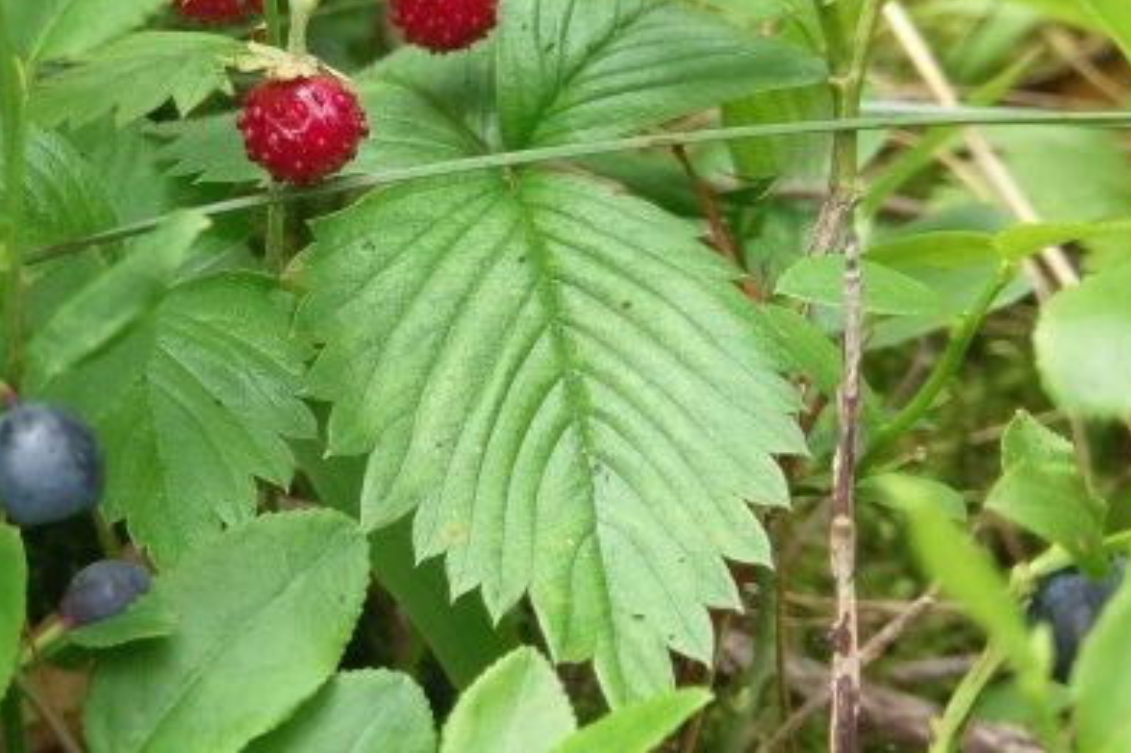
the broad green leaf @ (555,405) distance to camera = 28.0 cm
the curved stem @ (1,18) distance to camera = 22.3 cm
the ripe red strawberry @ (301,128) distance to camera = 27.8 cm
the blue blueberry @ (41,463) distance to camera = 22.5 cm
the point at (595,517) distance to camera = 27.1 cm
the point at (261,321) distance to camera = 28.6 cm
